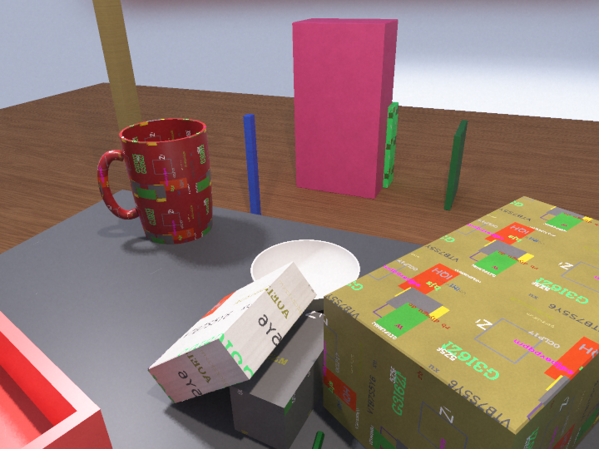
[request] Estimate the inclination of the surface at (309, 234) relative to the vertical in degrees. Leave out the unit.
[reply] 90
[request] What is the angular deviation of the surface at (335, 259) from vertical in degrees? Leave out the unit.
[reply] 32
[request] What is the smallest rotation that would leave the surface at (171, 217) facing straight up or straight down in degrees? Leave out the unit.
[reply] 86
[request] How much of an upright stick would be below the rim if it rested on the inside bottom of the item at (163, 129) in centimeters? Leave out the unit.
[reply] 10.6
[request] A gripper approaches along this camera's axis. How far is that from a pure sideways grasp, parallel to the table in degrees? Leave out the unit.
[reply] 28
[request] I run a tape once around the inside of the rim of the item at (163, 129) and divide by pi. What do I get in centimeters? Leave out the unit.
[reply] 7.7
